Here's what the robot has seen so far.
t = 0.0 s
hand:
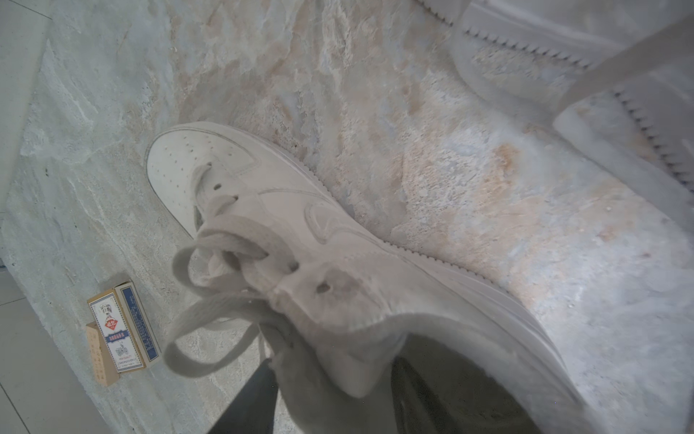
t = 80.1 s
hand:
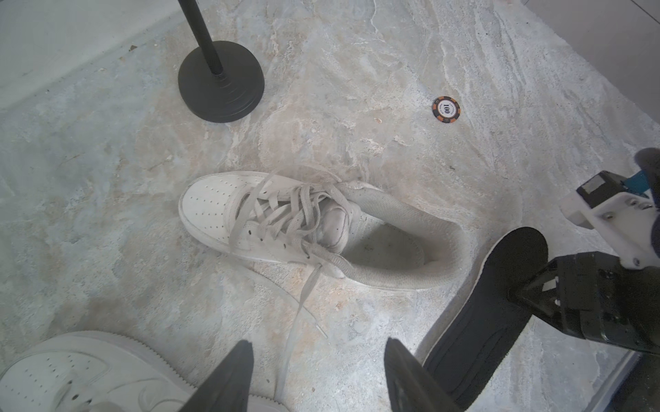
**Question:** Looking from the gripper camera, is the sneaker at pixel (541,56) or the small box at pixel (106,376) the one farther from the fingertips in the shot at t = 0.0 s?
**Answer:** the small box

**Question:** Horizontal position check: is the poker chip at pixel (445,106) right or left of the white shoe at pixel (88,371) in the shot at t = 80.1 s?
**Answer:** right

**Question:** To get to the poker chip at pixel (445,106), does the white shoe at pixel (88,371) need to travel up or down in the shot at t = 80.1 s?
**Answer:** up

